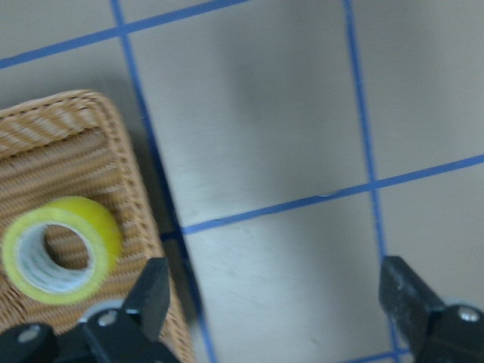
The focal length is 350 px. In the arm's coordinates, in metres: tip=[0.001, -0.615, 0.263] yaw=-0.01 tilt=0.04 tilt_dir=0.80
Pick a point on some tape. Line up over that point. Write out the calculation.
Tape: at (53, 283)
Where the gripper would land: (256, 174)
Offset right in the picture ~ -0.228 m
Offset up in the picture ~ -0.112 m
Picture right, in the arm's axes = (cos(yaw), sin(yaw)) = (cos(-0.01), sin(-0.01)) = (1.000, -0.010)
Picture up, in the arm's axes = (-sin(yaw), cos(yaw)) = (0.010, 1.000)
Move = offset right * picture right + offset up * picture up = -0.228 * (1.000, -0.010) + (-0.112) * (0.010, 1.000) = (-0.229, -0.110) m
Target = tip + move = (0.001, -0.615) + (-0.229, -0.110) = (-0.228, -0.725) m
Distance to move = sqrt((-0.229)**2 + (-0.110)**2) = 0.254 m
Lined up before moving (within 0.02 m)? 0.254 >= 0.02, so no
